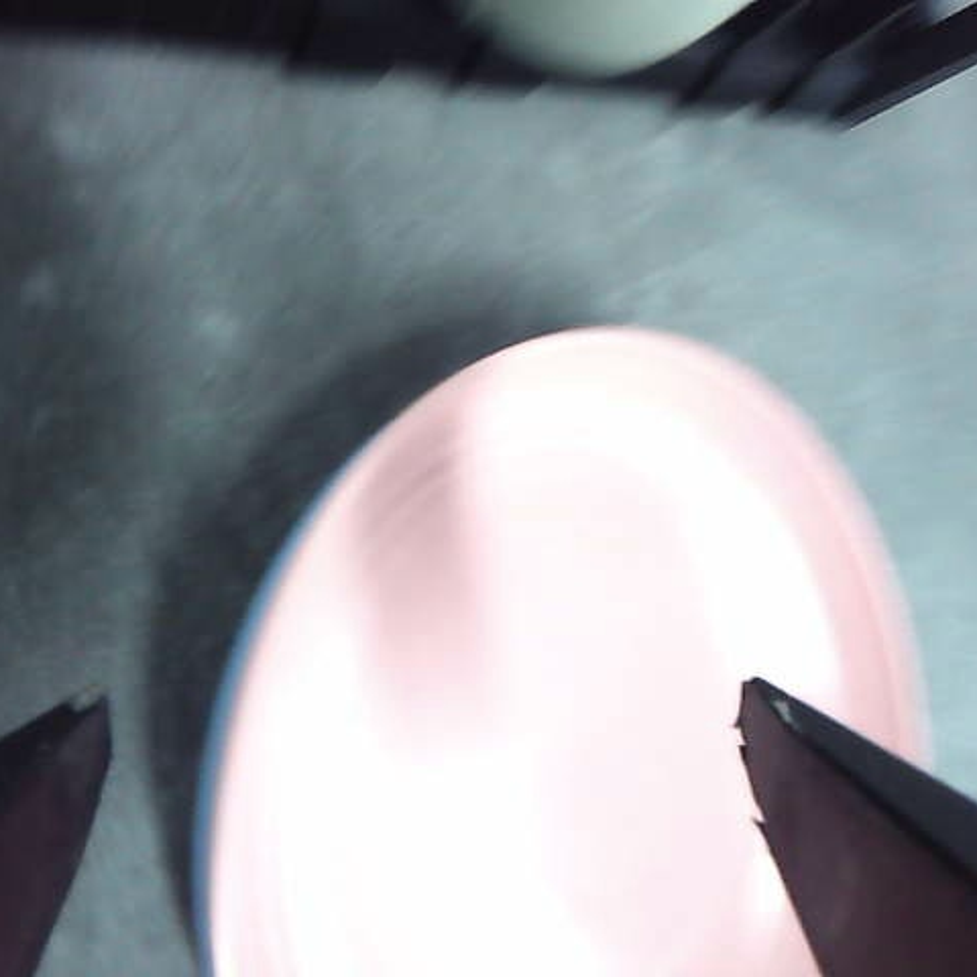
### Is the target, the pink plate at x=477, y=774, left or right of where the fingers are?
right

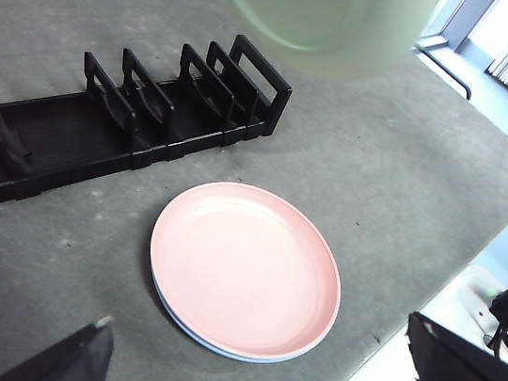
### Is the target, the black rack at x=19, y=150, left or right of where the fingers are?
left

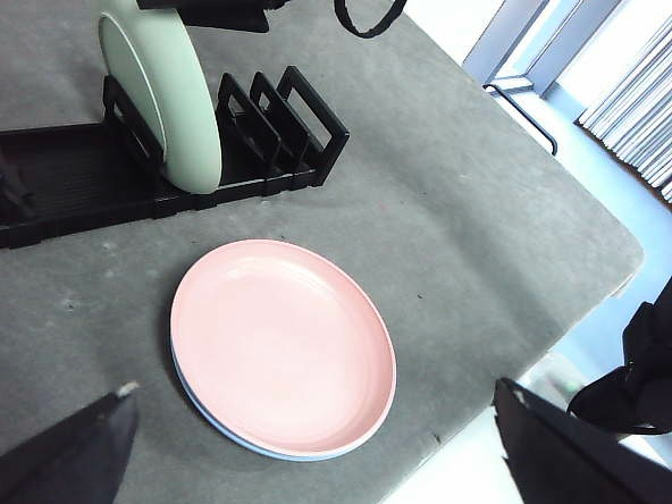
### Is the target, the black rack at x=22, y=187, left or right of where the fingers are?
left

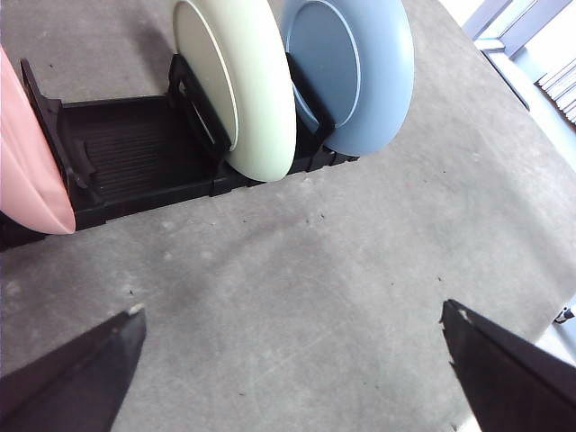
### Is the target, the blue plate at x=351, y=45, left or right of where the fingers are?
right

